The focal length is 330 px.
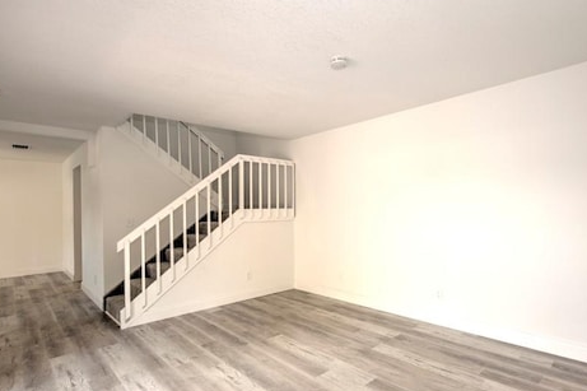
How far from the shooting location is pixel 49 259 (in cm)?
738

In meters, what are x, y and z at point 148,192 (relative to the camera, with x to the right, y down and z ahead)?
(-2.14, -0.02, 5.09)

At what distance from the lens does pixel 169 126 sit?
5908 millimetres

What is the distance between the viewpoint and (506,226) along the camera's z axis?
3.06 metres

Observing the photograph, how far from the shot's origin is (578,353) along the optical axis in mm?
2574

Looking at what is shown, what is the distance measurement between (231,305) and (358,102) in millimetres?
3149

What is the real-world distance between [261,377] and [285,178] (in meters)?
3.41

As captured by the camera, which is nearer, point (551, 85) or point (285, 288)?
point (551, 85)

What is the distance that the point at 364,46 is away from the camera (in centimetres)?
235

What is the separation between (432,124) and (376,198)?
1.16 m

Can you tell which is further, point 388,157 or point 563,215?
point 388,157

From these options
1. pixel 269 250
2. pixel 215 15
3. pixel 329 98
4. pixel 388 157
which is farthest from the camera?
pixel 269 250

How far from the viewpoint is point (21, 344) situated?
3.44 meters

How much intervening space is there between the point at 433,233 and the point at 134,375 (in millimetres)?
3211

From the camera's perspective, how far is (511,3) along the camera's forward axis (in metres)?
1.83

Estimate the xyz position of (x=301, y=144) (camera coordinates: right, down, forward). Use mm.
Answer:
(153, -827, 5480)

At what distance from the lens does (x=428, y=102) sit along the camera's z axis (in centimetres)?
363

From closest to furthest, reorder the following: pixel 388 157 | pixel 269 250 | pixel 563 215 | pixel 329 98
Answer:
pixel 563 215, pixel 329 98, pixel 388 157, pixel 269 250

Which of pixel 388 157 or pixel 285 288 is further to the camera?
pixel 285 288

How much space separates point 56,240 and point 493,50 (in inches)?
338

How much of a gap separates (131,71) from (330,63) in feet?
5.32

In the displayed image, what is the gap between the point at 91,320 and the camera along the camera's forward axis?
4.16m

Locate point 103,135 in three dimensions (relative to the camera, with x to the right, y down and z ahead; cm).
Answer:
(-253, -79, 470)
